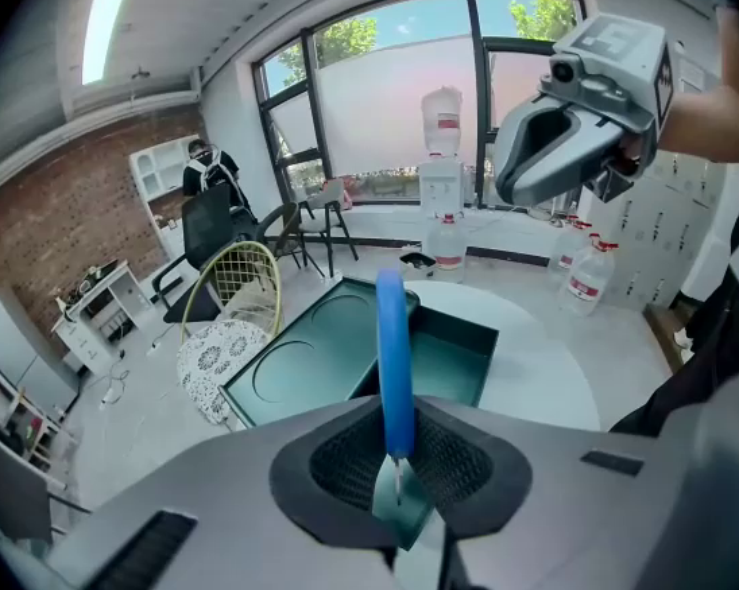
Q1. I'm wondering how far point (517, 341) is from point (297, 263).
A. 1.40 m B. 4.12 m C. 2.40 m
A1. C. 2.40 m

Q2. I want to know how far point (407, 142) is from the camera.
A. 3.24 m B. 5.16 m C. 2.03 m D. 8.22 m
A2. C. 2.03 m

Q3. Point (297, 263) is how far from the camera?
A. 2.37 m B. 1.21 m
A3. A. 2.37 m

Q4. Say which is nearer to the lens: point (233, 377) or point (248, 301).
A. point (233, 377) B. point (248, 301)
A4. A. point (233, 377)

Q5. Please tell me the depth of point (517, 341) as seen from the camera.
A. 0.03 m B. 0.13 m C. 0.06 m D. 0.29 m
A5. D. 0.29 m

